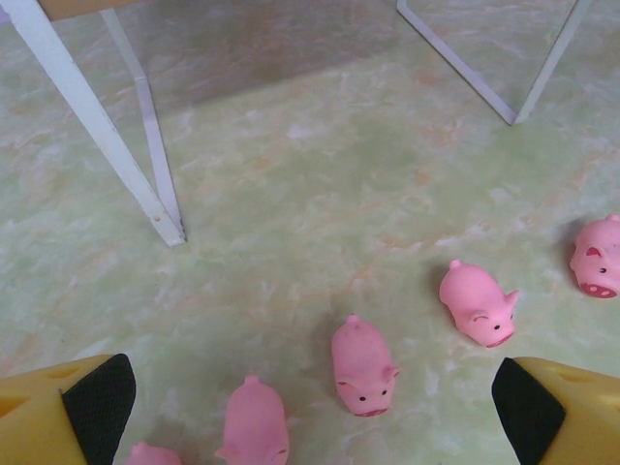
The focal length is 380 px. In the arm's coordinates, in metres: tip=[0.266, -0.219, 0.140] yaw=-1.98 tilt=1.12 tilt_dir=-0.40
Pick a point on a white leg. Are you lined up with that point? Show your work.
White leg: at (29, 18)
Going straight down, the gripper lands at: (320, 425)
Offset right in the picture ~ -0.101 m
Offset up in the picture ~ 0.108 m
Picture right, in the arm's axes = (cos(yaw), sin(yaw)) = (cos(-1.98), sin(-1.98)) = (-0.398, -0.917)
Picture up, in the arm's axes = (-sin(yaw), cos(yaw)) = (0.917, -0.398)
Move = offset right * picture right + offset up * picture up = -0.101 * (-0.398, -0.917) + 0.108 * (0.917, -0.398) = (0.139, 0.050) m
Goal = tip + move = (0.266, -0.219) + (0.139, 0.050) = (0.405, -0.169) m
Distance to move = sqrt(0.139**2 + 0.050**2) = 0.148 m
Lined up (within 0.02 m)? 0.148 >= 0.02, so no
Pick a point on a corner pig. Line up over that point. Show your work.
Corner pig: at (255, 425)
Going straight down, the gripper lands at: (320, 425)
Offset right in the picture ~ -0.030 m
Offset up in the picture ~ -0.003 m
Picture right, in the arm's axes = (cos(yaw), sin(yaw)) = (cos(-1.98), sin(-1.98)) = (-0.398, -0.917)
Picture up, in the arm's axes = (-sin(yaw), cos(yaw)) = (0.917, -0.398)
Move = offset right * picture right + offset up * picture up = -0.030 * (-0.398, -0.917) + (-0.003) * (0.917, -0.398) = (0.009, 0.029) m
Goal = tip + move = (0.266, -0.219) + (0.009, 0.029) = (0.275, -0.190) m
Distance to move = sqrt(0.009**2 + 0.029**2) = 0.030 m
Lined up already (within 0.02 m)? 0.030 >= 0.02, so no
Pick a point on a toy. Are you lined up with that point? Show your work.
Toy: at (364, 370)
Going straight down, the gripper lands at: (320, 425)
Offset right in the picture ~ 0.022 m
Offset up in the picture ~ 0.022 m
Picture right, in the arm's axes = (cos(yaw), sin(yaw)) = (cos(-1.98), sin(-1.98)) = (-0.398, -0.917)
Picture up, in the arm's axes = (-sin(yaw), cos(yaw)) = (0.917, -0.398)
Move = offset right * picture right + offset up * picture up = 0.022 * (-0.398, -0.917) + 0.022 * (0.917, -0.398) = (0.011, -0.029) m
Goal = tip + move = (0.266, -0.219) + (0.011, -0.029) = (0.277, -0.248) m
Distance to move = sqrt(0.011**2 + (-0.029)**2) = 0.031 m
Lined up (within 0.02 m)? 0.031 >= 0.02, so no
